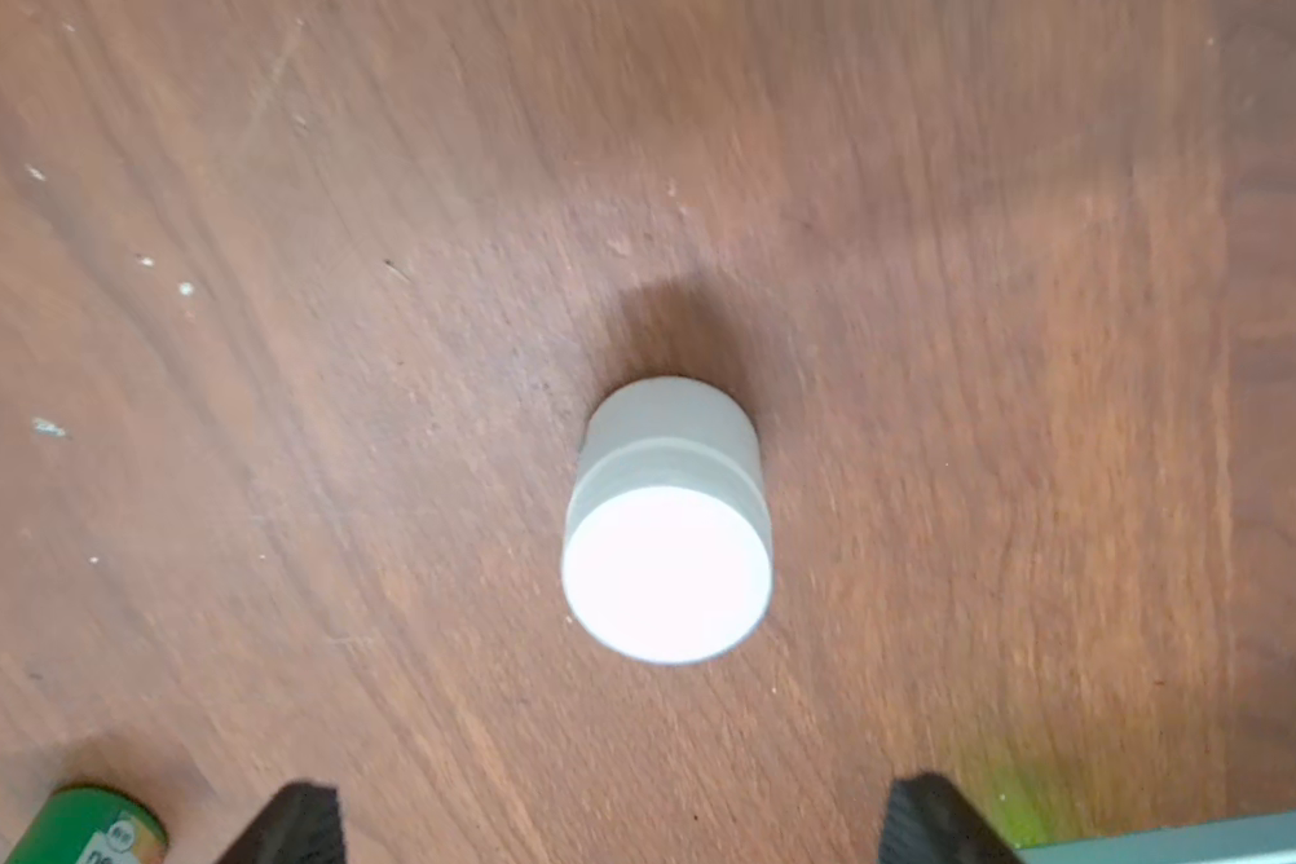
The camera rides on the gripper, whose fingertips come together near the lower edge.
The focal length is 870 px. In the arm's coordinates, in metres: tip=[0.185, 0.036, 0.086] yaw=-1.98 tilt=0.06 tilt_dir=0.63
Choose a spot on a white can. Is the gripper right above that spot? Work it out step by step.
White can: pixel (669, 546)
Spot straight below the gripper: (648, 578)
Gap right in the image ≈ 0.003 m
Gap up in the image ≈ 0.006 m
Image right, in the arm's axes = (cos(yaw), sin(yaw)) = (cos(-1.98), sin(-1.98)) = (-0.398, -0.917)
Image up, in the arm's axes = (-sin(yaw), cos(yaw)) = (0.917, -0.398)
Move = gap right * image right + gap up * image up = 0.003 * (-0.398, -0.917) + 0.006 * (0.917, -0.398) = (0.004, -0.005) m
Target = tip + move = (0.185, 0.036) + (0.004, -0.005) = (0.189, 0.031) m
Length of the move = sqrt(0.004^2 + (-0.005)^2) = 0.006 m
Lined up (within 0.02 m)? 0.006 < 0.02, so yes
